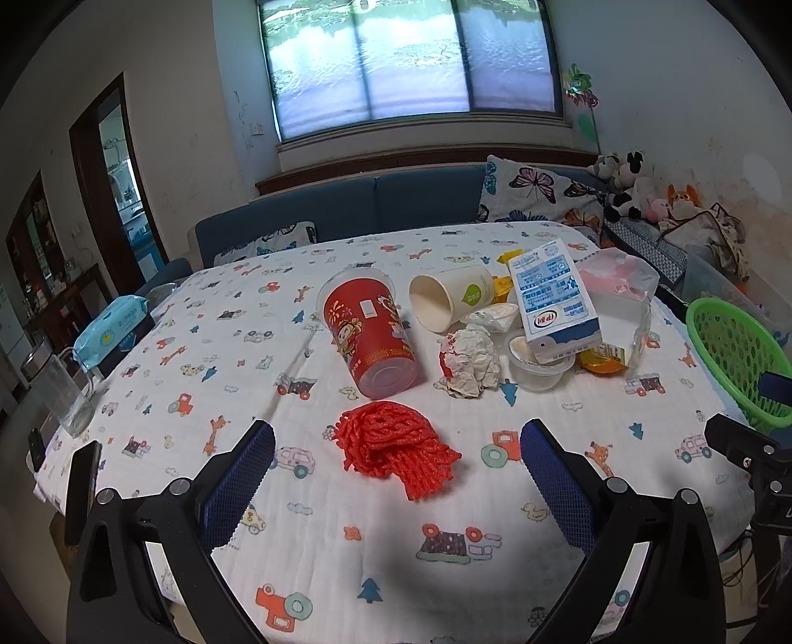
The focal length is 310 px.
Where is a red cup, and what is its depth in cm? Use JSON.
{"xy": [356, 305], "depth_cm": 28.6}
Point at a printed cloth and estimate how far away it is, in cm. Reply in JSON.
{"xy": [331, 555], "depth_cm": 16.9}
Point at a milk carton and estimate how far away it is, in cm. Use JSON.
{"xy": [557, 309], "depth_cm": 22.8}
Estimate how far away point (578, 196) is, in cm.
106.6
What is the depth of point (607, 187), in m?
1.098
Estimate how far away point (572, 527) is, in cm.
6.3
